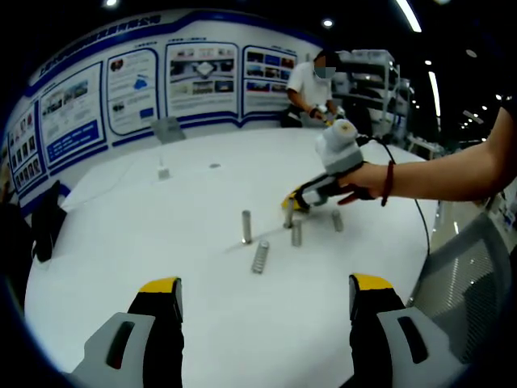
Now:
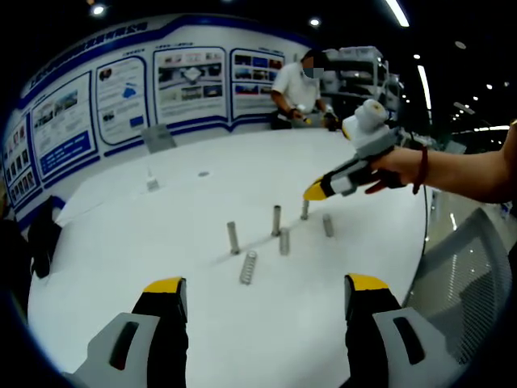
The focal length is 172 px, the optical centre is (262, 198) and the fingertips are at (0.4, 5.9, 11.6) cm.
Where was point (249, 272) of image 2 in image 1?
[262, 262]
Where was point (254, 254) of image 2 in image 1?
[266, 244]
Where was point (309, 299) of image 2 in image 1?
[317, 293]
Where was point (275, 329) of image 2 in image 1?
[285, 320]
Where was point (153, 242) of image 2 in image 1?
[163, 230]
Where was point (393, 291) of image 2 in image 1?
[398, 291]
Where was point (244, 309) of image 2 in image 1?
[255, 299]
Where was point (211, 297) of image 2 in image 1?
[221, 286]
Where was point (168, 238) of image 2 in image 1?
[178, 226]
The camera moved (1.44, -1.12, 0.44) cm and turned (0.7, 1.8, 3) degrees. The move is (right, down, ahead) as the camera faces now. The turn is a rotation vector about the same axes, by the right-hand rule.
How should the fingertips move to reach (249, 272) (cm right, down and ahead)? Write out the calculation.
Match in image 1: (262, 262)
Lens distortion: too large to triangulate
Depth by eye ≈ 22.7 cm
Right of the camera ≈ -1.7 cm
Down from the camera ≈ 10.6 cm
Offset = (right, down, depth) − fingertips = (-1.7, 10.6, 22.7) − (0.4, 5.9, 11.6) = (-2.1, 4.7, 11.1) cm
Would the fingertips close on that exact spot? no
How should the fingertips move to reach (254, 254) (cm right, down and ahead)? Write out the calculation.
Match in image 1: (266, 244)
Lens distortion: small
Without the rotation = (266, 244) rotated by (-0.7, -1.8, -3) degrees = (263, 246)
Shift in x = 263 − 254 = 9 px, too small to triangulate
Depth by eye ≈ 25.2 cm
Right of the camera ≈ -1.2 cm
Down from the camera ≈ 8.5 cm
Offset = (right, down, depth) − fingertips = (-1.2, 8.5, 25.2) − (0.4, 5.9, 11.6) = (-1.6, 2.6, 13.6) cm
Would the fingertips close on that exact spot? no
